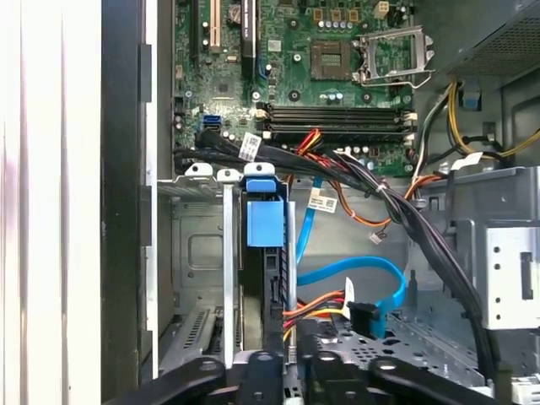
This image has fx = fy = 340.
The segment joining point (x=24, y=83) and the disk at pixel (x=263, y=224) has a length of 12.3 inches.
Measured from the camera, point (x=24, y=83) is 13.1 inches away.
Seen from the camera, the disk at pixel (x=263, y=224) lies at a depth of 7.5 inches.
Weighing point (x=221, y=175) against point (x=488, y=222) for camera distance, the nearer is point (x=221, y=175).
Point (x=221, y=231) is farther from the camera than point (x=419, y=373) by 9.4 inches.
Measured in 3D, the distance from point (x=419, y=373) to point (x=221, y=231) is 10.2 inches.
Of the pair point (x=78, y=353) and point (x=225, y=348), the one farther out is point (x=78, y=353).
